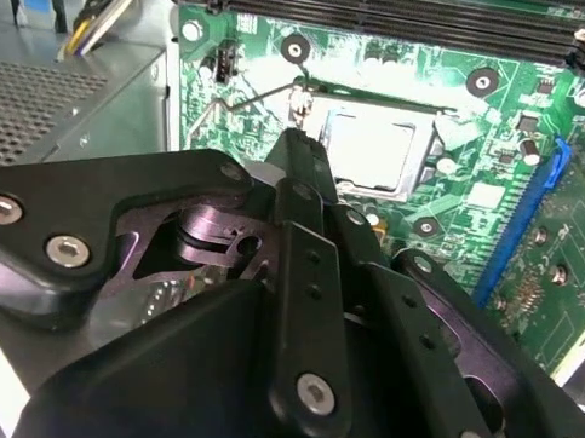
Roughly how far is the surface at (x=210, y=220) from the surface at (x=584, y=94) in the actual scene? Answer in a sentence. I get 15.8 cm.
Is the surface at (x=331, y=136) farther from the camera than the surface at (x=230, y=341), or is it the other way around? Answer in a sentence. The surface at (x=331, y=136) is further away.
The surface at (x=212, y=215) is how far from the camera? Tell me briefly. About 10.9 cm.
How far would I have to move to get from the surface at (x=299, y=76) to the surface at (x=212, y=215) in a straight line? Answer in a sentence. I get 11.0 cm.
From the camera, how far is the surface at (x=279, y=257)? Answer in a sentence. It's about 9.1 cm away.
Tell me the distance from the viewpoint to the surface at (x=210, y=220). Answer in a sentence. That's 11.0 cm.
